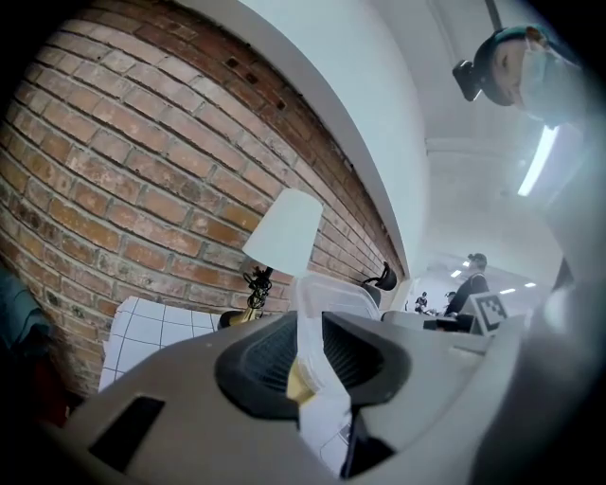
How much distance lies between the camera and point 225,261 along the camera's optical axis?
0.360 metres

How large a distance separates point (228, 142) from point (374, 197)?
687 mm

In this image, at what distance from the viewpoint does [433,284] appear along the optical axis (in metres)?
4.166

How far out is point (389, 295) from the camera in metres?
1.903

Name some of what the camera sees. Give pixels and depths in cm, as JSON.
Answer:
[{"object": "lamp", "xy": [285, 228], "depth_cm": 28.6}]

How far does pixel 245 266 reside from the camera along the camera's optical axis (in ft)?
1.316

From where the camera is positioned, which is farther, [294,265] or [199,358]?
[294,265]

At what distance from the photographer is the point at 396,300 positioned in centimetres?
229.5

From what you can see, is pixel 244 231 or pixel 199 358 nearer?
pixel 199 358

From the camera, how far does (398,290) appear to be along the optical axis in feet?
7.687

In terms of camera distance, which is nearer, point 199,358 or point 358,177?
point 199,358

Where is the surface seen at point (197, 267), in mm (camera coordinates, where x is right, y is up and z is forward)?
(-273, -63, 312)

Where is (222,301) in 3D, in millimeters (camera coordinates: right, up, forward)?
(-242, -175, 374)

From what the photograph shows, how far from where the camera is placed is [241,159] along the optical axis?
323mm

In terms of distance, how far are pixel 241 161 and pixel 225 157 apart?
4.3cm

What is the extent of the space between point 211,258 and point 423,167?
6.725ft

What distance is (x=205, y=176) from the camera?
281 mm

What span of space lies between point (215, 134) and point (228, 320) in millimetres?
462
